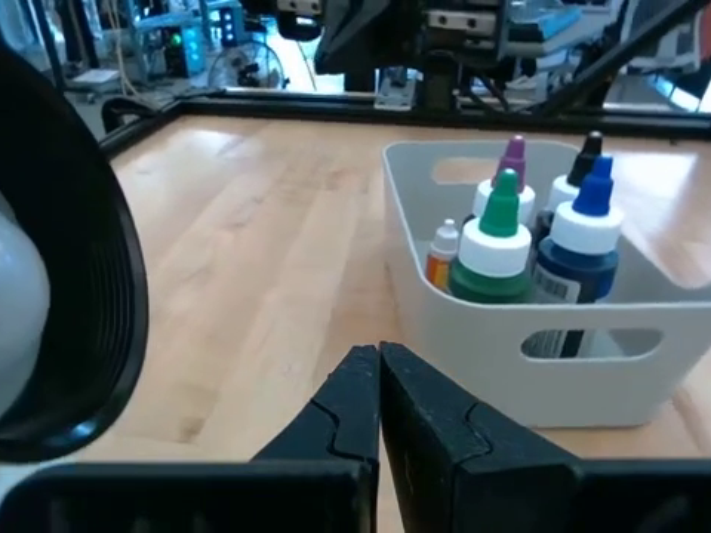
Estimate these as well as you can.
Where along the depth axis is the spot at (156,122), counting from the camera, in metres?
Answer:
0.626 m.
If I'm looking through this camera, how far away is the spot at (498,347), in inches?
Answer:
7.8 in.
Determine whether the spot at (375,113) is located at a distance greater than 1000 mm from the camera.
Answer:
No.
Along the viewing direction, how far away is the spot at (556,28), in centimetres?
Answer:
86.2 cm.
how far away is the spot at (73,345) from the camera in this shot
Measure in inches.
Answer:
6.3 in.
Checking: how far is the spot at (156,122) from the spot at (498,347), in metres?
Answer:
0.582 m.
